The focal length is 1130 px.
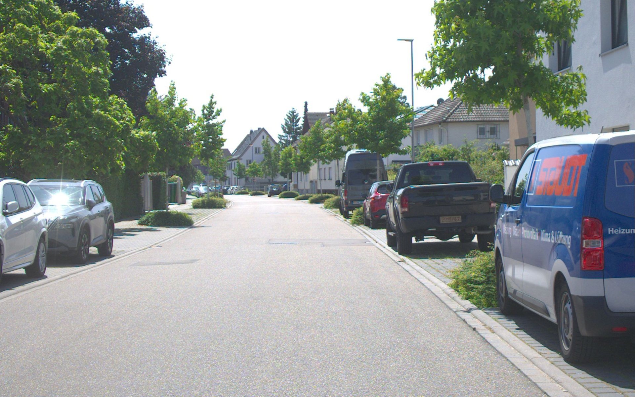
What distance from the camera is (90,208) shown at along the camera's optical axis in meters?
22.9

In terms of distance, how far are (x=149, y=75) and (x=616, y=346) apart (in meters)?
46.8

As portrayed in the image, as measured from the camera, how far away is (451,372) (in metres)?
9.03

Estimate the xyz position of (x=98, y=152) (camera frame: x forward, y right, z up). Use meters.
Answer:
(35.97, -6.90, 1.32)

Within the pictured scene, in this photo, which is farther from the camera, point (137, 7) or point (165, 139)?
point (137, 7)

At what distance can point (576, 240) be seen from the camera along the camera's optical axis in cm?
890

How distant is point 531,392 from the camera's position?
8.25 metres

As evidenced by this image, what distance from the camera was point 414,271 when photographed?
19.7 m

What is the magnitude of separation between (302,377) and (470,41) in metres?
6.05

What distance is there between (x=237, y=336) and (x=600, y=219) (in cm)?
399

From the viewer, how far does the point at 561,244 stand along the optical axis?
951 cm

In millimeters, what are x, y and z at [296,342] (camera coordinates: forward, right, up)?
(10689, -175, -1386)

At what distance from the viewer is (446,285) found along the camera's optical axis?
648 inches

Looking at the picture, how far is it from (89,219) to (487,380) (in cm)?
1507

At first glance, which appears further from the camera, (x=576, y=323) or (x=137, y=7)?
(x=137, y=7)

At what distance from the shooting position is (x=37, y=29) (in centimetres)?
3536

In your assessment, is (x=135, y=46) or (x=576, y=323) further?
(x=135, y=46)

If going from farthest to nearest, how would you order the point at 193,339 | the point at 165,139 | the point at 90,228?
the point at 165,139
the point at 90,228
the point at 193,339

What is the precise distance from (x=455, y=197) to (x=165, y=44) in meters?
37.2

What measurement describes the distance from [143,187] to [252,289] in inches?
1500

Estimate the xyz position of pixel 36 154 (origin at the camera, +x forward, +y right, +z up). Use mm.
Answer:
(35819, -8826, 1244)

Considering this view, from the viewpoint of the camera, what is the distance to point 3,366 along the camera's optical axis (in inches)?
381

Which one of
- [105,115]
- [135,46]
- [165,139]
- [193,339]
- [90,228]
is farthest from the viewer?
[135,46]
